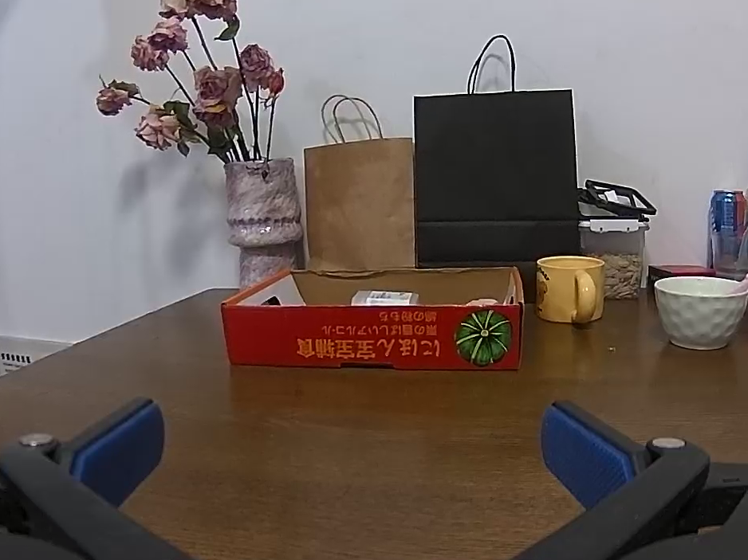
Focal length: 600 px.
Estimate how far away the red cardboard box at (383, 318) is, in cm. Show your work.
True size ≈ 32.3 cm
Edges: (222, 318), (521, 318)
Size in pixels = 521 - 222 = 299 px
Distance = focal length · true size / size in pixels = 600 · 32.3 / 299 = 64.8 cm
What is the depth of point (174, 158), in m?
1.174
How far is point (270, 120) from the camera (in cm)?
107.8
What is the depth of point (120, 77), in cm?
118.3
